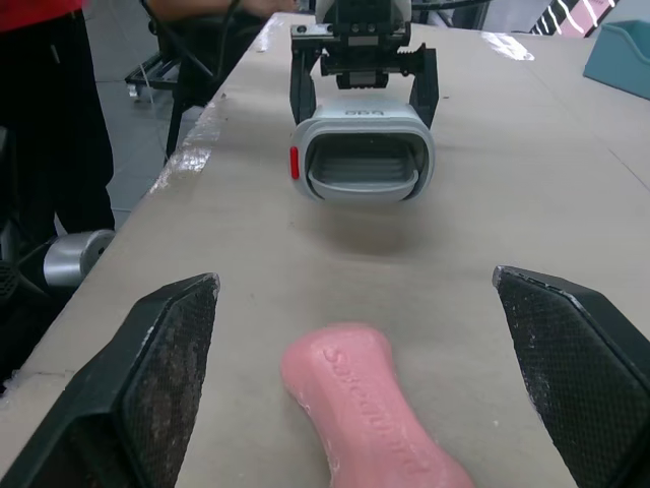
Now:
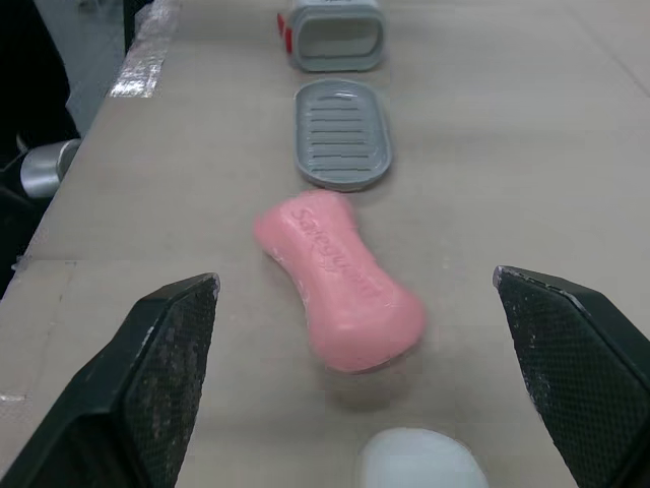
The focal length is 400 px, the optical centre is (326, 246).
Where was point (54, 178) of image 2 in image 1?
[77, 268]
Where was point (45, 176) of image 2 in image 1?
[69, 263]
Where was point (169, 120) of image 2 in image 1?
[201, 227]
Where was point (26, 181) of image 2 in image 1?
[49, 267]
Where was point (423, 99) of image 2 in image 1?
[460, 224]
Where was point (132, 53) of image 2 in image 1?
[174, 157]
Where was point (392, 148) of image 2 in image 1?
[430, 277]
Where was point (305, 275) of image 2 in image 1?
[335, 434]
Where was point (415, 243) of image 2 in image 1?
[459, 394]
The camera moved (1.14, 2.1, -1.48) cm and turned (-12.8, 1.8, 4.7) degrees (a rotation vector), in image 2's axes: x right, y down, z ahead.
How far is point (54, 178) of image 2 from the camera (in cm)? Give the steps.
In image 1: (77, 268)
Lens distortion: small
Without the rotation = (77, 268) rotated by (12.8, -1.8, -4.7) degrees = (56, 199)
Parallax in y = 199 - 178 = 21 px
Pixels from centre = 199 - 246 = -47 px
Depth = (focal length × move down - pixels from centre × move ahead) / parallax = (400 × 2.1 - (-47) × (-1.48)) / 21 = (840 - 69.56) / 21 = 770.44 / 21 = 36.7 cm
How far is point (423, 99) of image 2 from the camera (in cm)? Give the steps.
In image 1: (460, 224)
Lens distortion: small
Without the rotation = (460, 224) rotated by (12.8, -1.8, -4.7) degrees = (445, 122)
Parallax in y = 122 - 99 = 23 px
Pixels from centre = 122 - 246 = -124 px
Depth = (focal length × move down - pixels from centre × move ahead) / parallax = (400 × 2.1 - (-124) × (-1.48)) / 23 = (840 - 183.52) / 23 = 656.48 / 23 = 28.5 cm
